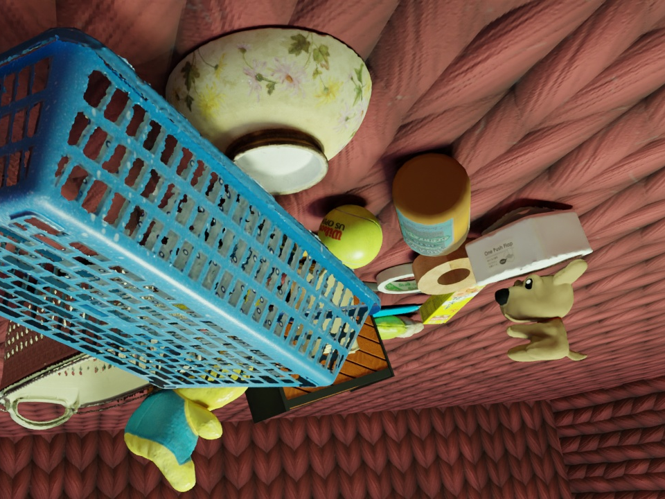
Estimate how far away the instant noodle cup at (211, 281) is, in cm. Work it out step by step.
Edges: (174, 305), (266, 260)
Real span: about 11.5 cm
Span in the image = sqrt((266 - 174)^2 + (305 - 260)^2) = 102 px
Focal length: about 640 px
Distance from the camera = focal length * real span / span in the image = 640 * 11.5 / 102 = 72.2 cm
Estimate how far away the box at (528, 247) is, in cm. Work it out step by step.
Edges: (470, 262), (582, 227)
Real span: about 13.6 cm
Span in the image = sqrt((582 - 470)^2 + (262 - 227)^2) = 117 px
Distance from the camera = focal length * real span / span in the image = 640 * 13.6 / 117 = 74.4 cm
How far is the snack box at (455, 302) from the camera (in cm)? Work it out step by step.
Edges: (420, 307), (478, 293)
Real span: about 8.9 cm
Span in the image = sqrt((478 - 420)^2 + (307 - 293)^2) = 60 px
Distance from the camera = focal length * real span / span in the image = 640 * 8.9 / 60 = 94.9 cm
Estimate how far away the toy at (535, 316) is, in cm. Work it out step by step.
Edges: (576, 258), (576, 360)
Real span: about 12.1 cm
Span in the image = 360 - 258 = 102 px
Distance from the camera = focal length * real span / span in the image = 640 * 12.1 / 102 = 75.9 cm
